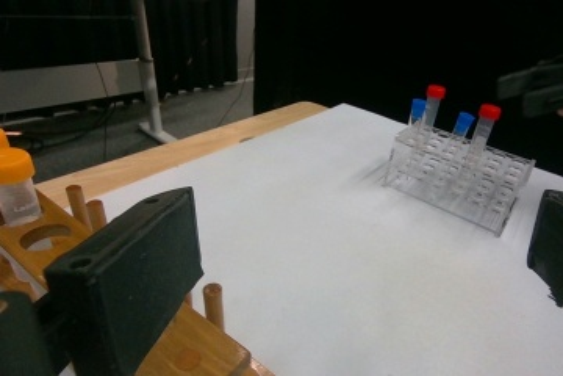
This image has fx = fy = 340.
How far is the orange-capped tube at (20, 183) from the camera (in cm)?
19.0
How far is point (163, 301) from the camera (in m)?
0.07
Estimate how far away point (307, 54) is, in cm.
147.8
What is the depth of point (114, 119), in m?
1.88
